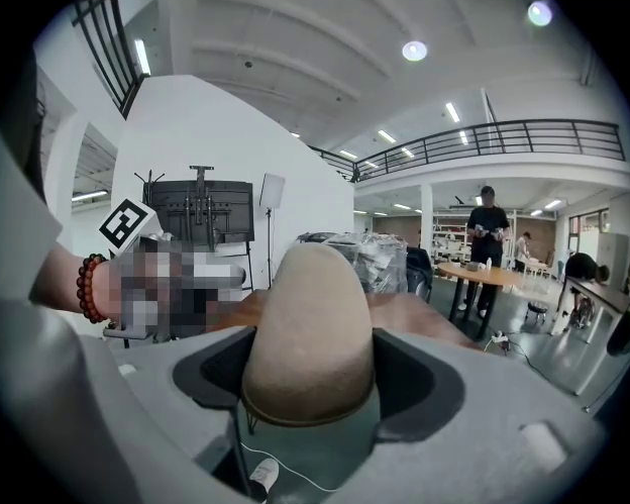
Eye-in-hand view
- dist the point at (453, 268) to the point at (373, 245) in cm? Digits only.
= 116
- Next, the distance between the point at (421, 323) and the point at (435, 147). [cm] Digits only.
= 454
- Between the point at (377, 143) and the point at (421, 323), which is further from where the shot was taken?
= point at (377, 143)
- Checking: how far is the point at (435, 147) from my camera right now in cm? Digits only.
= 280
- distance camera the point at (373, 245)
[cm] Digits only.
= 95
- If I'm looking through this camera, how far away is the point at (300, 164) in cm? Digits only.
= 212
